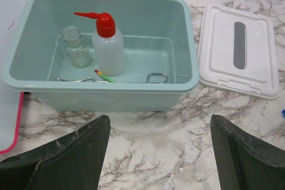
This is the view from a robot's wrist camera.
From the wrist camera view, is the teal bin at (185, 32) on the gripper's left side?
No.

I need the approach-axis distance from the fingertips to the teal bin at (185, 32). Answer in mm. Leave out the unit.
256

